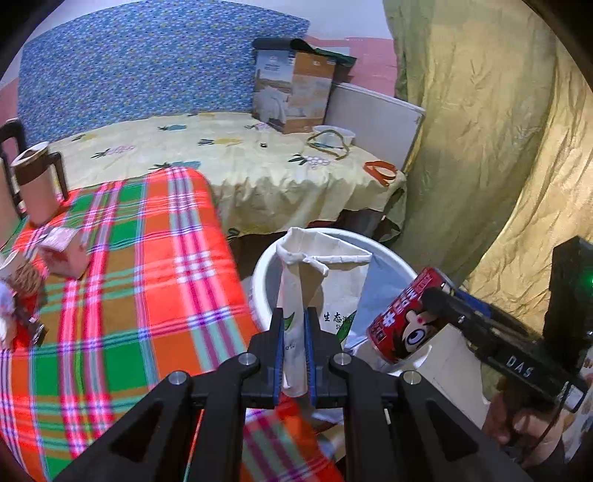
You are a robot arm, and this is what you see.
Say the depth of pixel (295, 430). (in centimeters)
14.6 cm.
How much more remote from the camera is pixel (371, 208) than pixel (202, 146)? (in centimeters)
16.9 cm.
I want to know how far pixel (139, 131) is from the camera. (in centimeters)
83.9 cm.
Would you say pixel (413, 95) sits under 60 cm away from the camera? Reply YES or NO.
NO.
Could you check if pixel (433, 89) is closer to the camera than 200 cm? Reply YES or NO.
YES.
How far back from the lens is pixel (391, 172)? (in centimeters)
87.6 cm.
